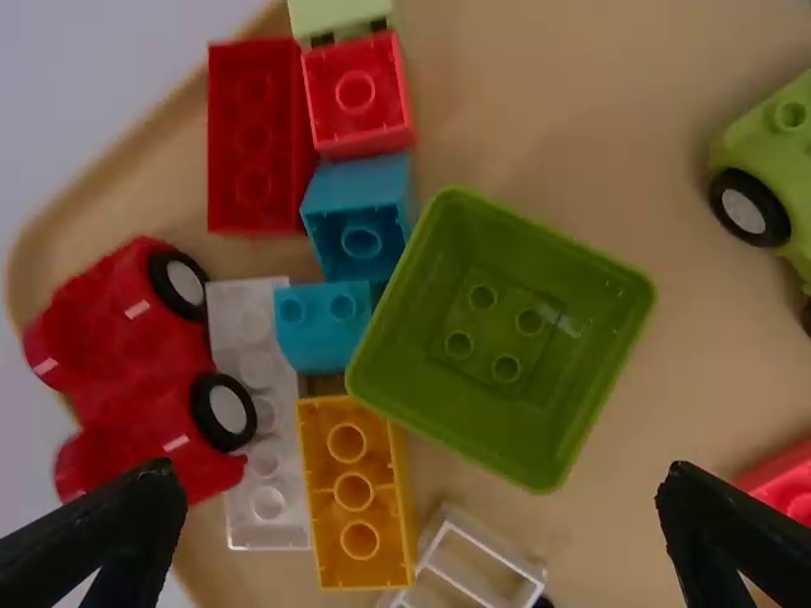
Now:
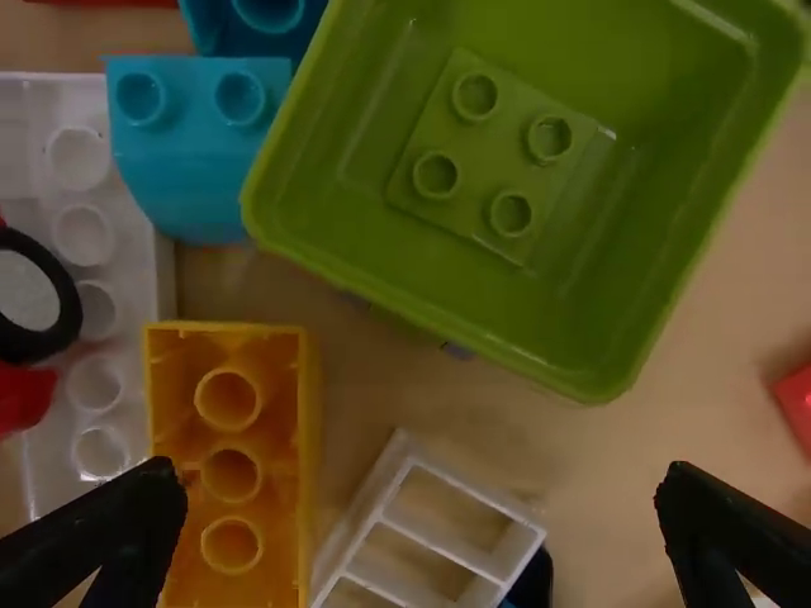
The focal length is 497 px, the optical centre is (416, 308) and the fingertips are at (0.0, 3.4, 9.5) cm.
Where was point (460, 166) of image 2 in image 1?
[472, 339]
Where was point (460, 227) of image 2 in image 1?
[474, 374]
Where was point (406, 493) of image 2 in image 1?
[446, 549]
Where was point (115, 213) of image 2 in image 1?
[275, 355]
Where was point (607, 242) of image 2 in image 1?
[570, 387]
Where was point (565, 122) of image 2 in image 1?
[538, 313]
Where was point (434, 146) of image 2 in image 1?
[456, 327]
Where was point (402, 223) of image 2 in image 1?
[437, 370]
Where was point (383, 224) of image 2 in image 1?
[426, 375]
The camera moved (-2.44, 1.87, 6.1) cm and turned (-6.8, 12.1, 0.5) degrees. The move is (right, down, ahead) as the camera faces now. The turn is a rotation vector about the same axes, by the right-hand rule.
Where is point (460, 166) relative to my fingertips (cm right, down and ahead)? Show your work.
In image 1: (472, 339)
Lens distortion: small
Without the rotation = (472, 339) rotated by (6.8, -12.1, -0.5) degrees = (367, 280)
Parallax in y = 280 − 166 = 114 px
Pixels from centre = 280 − 308 = -28 px
Depth = (focal length × move down − pixels from centre × move ahead) ÷ parallax = (497 × 1.87 − (-28) × 6.1) ÷ 114 = (929.39 − (-170.8)) ÷ 114 = 1100.19 ÷ 114 = 9.7 cm
Right of the camera = (x − centre x) × depth ÷ focal length = (460 − 416) × 9.7 ÷ 497 = 0.9 cm
Down from the camera = (y − centre y) × depth ÷ focal length = (166 − 308) × 9.7 ÷ 497 = -2.8 cm
From the fingertips = (right, down, depth) − fingertips = (0.9, -2.8, 9.7) − (0.0, 3.4, 9.5) = (0.9, -6.2, 0.2) cm
Would the fingertips close on that exact spot? no
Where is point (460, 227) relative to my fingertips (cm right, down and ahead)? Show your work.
In image 1: (474, 374)
Lens distortion: small
Without the rotation = (474, 374) rotated by (6.8, -12.1, -0.5) degrees = (369, 314)
Parallax in x = 369 − 460 = -91 px
Pixels from centre = 369 − 416 = -47 px
Depth = (focal length × move right − pixels from centre × move ahead) ÷ parallax = (497 × (-2.44) − (-47) × 6.1) ÷ (-91) = (-1212.68 − (-286.7)) ÷ (-91) = -925.98 ÷ (-91) = 10.2 cm
Right of the camera = (x − centre x) × depth ÷ focal length = (460 − 416) × 10.2 ÷ 497 = 0.9 cm
Down from the camera = (y − centre y) × depth ÷ focal length = (227 − 308) × 10.2 ÷ 497 = -1.7 cm
From the fingertips = (right, down, depth) − fingertips = (0.9, -1.7, 10.2) − (0.0, 3.4, 9.5) = (0.9, -5.1, 0.7) cm
Would the fingertips close on that exact spot? no
